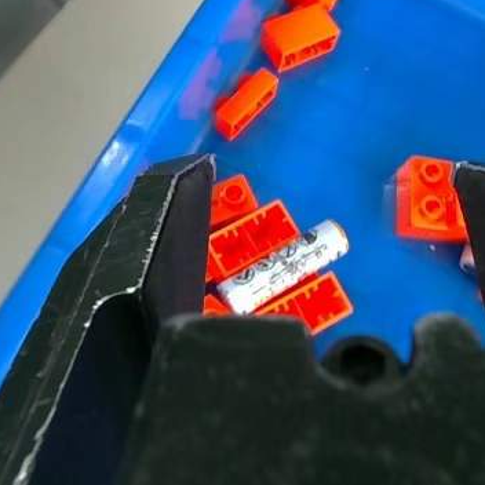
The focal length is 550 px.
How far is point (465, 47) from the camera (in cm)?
26.6
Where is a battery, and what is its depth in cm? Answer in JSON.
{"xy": [280, 258], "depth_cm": 18.9}
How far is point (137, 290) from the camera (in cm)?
6.2
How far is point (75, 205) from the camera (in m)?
0.143
